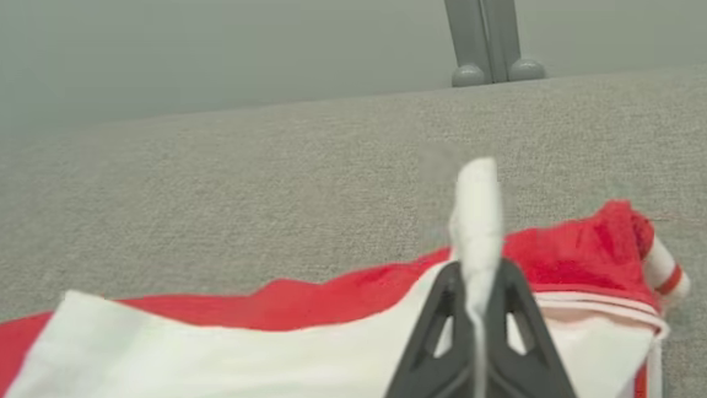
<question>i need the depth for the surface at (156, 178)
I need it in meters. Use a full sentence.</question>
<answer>In camera coordinates, the surface at (156, 178) has a depth of 0.357 m.</answer>
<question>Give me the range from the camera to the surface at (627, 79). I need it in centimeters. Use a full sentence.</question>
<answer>The surface at (627, 79) sits 32.7 cm from the camera.</answer>
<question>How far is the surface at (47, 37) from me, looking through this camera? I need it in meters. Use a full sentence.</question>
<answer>The surface at (47, 37) sits 0.811 m from the camera.</answer>
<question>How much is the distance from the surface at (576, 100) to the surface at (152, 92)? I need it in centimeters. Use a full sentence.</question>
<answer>The distance separating the surface at (576, 100) and the surface at (152, 92) is roughly 62.6 cm.</answer>
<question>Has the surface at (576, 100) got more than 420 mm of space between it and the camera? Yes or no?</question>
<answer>no</answer>
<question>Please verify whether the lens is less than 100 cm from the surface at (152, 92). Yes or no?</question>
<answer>yes</answer>
